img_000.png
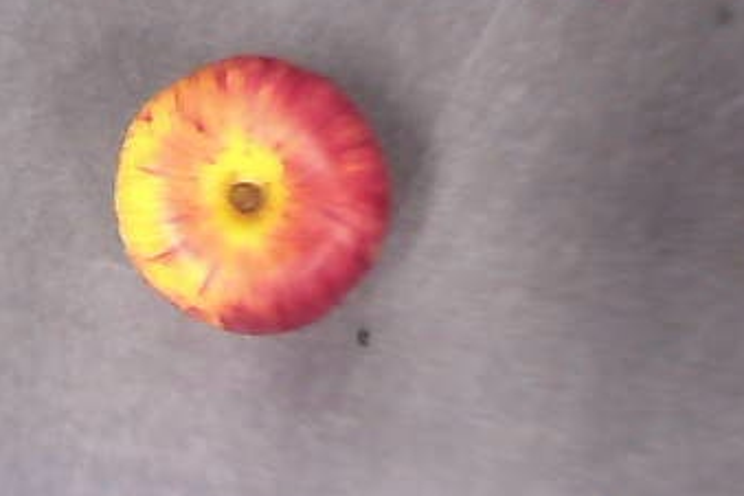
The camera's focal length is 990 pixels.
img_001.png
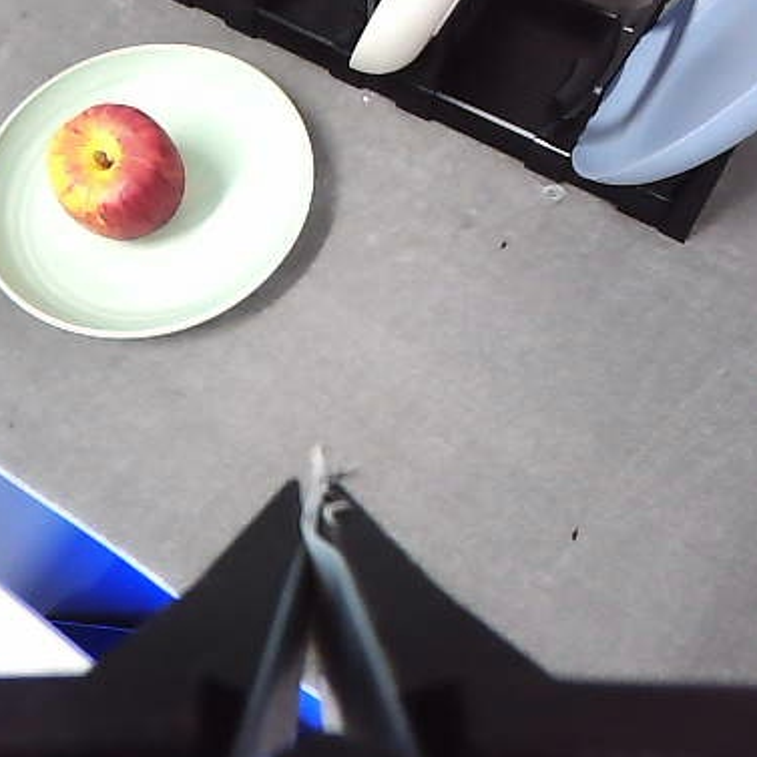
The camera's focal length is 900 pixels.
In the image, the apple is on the left.
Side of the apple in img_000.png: left.
